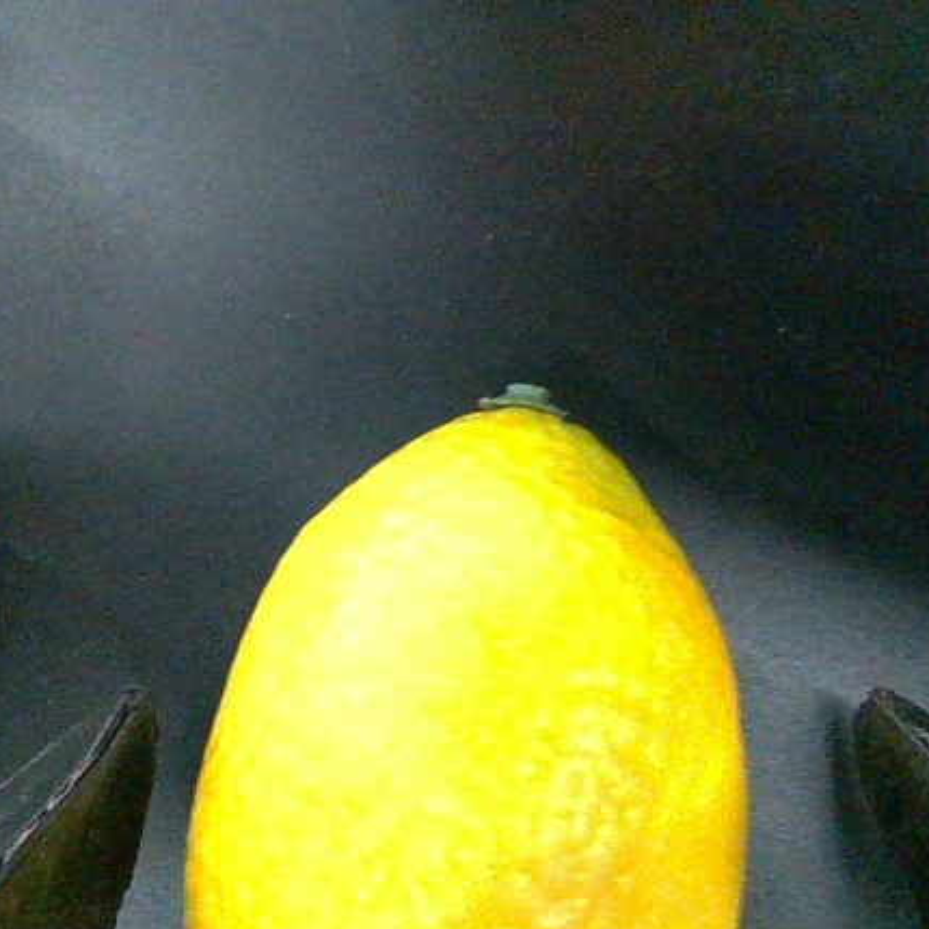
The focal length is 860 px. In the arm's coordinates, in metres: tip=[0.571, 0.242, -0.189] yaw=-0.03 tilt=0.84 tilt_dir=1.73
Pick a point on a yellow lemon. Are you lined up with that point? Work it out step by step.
Yellow lemon: at (472, 735)
Spot straight below the gripper: (494, 722)
Gap right in the picture ≈ 0.002 m
Gap up in the picture ≈ -0.004 m
Picture right, in the arm's axes = (cos(yaw), sin(yaw)) = (cos(-0.03), sin(-0.03)) = (1.000, -0.030)
Picture up, in the arm's axes = (-sin(yaw), cos(yaw)) = (0.030, 1.000)
Move = gap right × picture right + gap up × picture up = 0.002 × (1.000, -0.030) + (-0.004) × (0.030, 1.000) = (0.002, -0.004) m
Goal = tip + move = (0.571, 0.242) + (0.002, -0.004) = (0.573, 0.238) m
Length of the move = √(0.002² + (-0.004)²) = 0.004 m
Lined up (within 0.02 m)? 0.004 < 0.02, so yes
